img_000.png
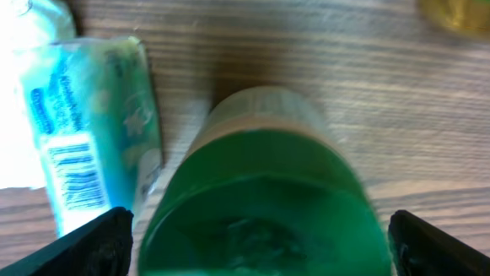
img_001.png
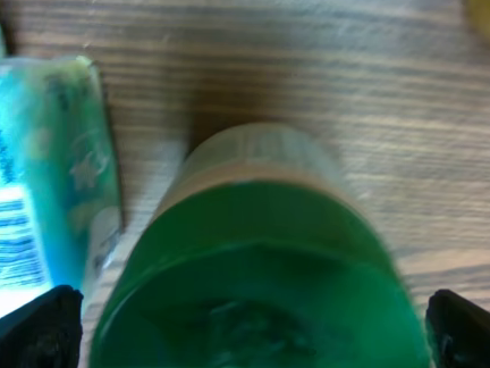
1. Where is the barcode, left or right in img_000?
Left.
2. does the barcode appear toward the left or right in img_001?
Left.
